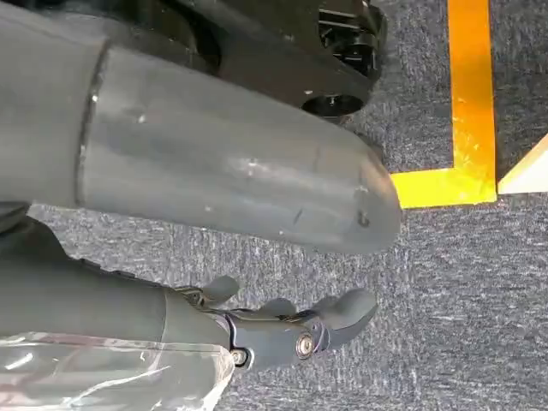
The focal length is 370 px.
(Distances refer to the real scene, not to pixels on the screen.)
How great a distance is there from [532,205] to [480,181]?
8.2 cm

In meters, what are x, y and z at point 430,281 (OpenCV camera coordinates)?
(0.262, 0.128, 0.616)

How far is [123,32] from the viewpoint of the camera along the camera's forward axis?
144 millimetres

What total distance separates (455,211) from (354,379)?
341mm

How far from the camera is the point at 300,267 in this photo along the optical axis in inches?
27.56

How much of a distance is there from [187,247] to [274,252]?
19.6 cm

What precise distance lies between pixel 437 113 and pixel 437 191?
0.447ft

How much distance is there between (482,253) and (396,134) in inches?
9.66

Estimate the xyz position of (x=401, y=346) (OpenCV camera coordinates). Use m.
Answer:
(0.217, 0.241, 0.624)

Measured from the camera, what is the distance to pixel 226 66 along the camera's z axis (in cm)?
21.3

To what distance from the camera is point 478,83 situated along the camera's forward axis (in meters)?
0.618

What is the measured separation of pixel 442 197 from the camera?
0.622 metres

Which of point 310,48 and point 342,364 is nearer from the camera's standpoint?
point 310,48

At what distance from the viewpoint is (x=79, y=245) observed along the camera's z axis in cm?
89.4

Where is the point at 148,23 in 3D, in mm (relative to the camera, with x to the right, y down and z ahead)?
(-51, -73, 150)

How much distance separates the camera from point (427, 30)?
652 mm

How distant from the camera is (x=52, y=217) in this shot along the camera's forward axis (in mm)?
914

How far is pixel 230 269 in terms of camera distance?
750 mm

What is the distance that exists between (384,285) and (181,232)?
16.90 inches

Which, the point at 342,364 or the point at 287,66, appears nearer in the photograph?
the point at 287,66

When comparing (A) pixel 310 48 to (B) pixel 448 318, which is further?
(B) pixel 448 318
